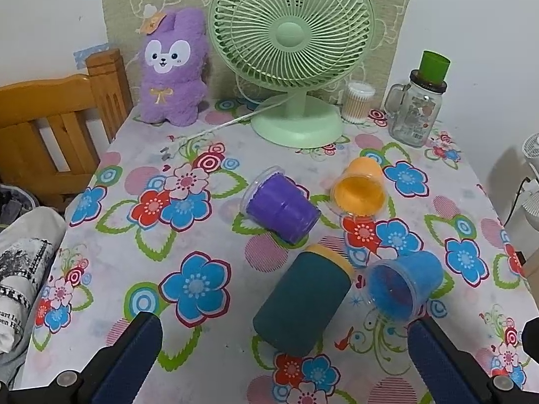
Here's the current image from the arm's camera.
Q1. If the photo were rotated 90 degrees clockwise, which would be further left: the purple cup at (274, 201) or the green desk fan?
(A) the green desk fan
(B) the purple cup
A1. (B)

Q2. Coming at the purple plush from the same side as the purple cup: is that the right or left in the camera image?
(A) right
(B) left
A2. (A)

Q3. Which half of the picture would contain the purple plush, right or left, after a flip that keeps the left and right edges where they are?
(A) left
(B) right
A3. (A)

Q4. Treated as a south-up map, would the purple cup lie to the south of the green lid?
(A) yes
(B) no
A4. (B)

Q5. If both were identical tools, which would look larger to this wrist camera, the purple plush or the green desk fan?
(A) the green desk fan
(B) the purple plush
A5. (A)

Q6. Say the green lid is blown leftward. Does it drift toward the edge or the middle of the image?
(A) the edge
(B) the middle
A6. (B)

